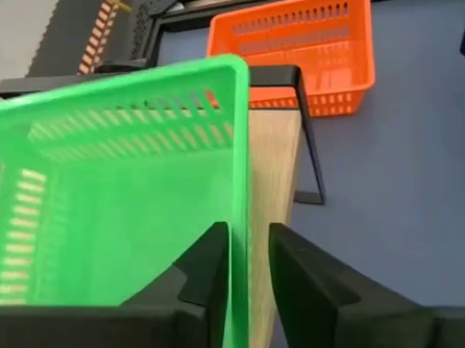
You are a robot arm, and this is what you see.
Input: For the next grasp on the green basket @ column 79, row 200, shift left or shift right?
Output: left
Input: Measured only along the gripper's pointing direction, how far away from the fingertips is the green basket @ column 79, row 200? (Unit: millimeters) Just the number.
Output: 94
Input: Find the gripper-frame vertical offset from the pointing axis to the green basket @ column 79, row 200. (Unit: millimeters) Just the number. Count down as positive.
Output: 26
